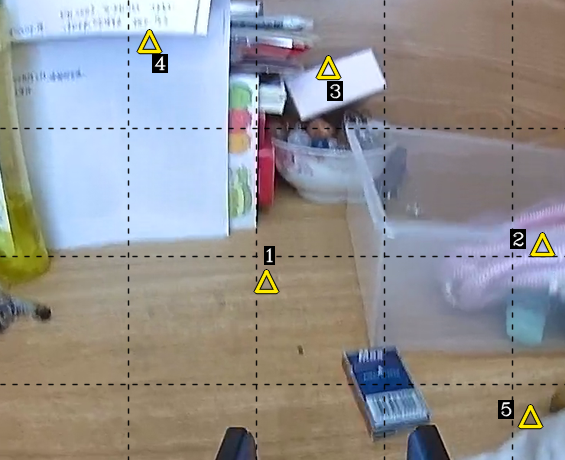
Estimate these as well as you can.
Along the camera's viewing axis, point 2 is 18.7 centimeters out.
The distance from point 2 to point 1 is 15.9 centimeters.
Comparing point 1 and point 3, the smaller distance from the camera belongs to point 1.
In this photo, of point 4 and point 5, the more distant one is point 4.
